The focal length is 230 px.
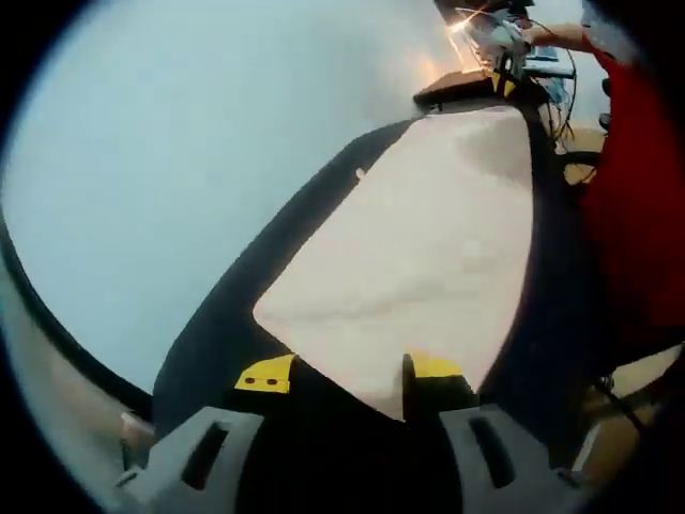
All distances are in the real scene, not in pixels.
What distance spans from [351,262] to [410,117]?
4.291ft

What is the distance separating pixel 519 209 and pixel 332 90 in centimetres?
89.3

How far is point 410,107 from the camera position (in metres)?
1.18

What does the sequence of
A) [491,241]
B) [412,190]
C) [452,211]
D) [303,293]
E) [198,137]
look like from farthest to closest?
[198,137] > [412,190] > [303,293] > [452,211] > [491,241]

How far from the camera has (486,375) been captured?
0.12 meters

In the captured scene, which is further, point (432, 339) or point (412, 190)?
point (412, 190)

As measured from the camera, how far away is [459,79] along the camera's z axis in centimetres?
108.3

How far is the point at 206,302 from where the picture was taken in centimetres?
50.4

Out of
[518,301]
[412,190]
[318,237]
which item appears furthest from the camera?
[318,237]

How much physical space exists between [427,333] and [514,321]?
7.3cm

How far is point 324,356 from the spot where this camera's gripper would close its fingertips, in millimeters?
100

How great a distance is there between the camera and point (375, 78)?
3.082 feet

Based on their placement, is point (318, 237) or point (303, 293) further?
point (318, 237)

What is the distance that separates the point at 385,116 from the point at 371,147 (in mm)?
558

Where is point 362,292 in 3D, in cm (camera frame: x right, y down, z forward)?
(1.5, 3.9, 24.4)

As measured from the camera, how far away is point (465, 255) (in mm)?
203

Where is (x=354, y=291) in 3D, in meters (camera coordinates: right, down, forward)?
(0.007, 0.039, 0.251)

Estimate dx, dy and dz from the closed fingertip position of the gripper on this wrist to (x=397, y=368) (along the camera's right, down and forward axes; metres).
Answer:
(0.042, 0.039, 0.038)

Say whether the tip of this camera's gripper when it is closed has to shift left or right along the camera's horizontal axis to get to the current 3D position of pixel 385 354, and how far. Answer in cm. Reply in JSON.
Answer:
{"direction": "right", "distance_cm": 3.5}

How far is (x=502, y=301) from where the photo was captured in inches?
5.88

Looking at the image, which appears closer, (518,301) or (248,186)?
(518,301)

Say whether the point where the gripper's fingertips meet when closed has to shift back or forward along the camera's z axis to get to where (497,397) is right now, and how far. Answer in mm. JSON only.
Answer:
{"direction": "back", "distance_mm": 21}

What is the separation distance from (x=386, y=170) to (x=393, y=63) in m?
1.25

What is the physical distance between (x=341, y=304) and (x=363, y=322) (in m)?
0.04

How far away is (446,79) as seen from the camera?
1.30 meters

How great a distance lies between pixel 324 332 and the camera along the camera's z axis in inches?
9.16

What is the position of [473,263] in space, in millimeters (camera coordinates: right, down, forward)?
(118, 7, 191)
